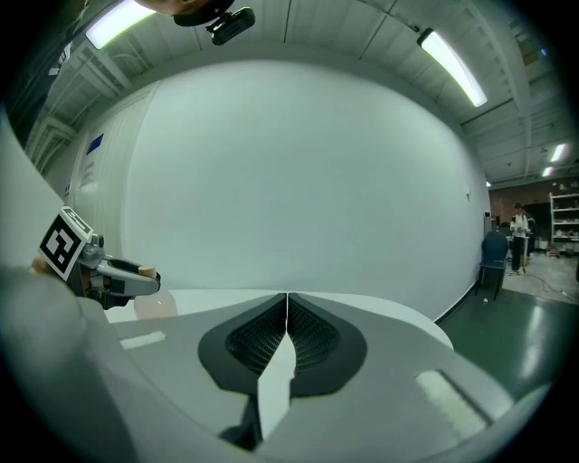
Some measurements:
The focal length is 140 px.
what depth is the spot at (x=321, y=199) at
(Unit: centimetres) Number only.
57.9
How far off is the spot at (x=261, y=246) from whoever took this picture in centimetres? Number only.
54.7
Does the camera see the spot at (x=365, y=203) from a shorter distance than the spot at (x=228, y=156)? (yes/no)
No.
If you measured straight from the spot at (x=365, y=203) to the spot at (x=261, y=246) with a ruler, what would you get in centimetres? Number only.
52.2
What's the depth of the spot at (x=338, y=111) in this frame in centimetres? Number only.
59.2
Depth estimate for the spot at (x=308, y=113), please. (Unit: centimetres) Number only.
57.1
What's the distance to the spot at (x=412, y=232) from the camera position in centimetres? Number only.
65.3
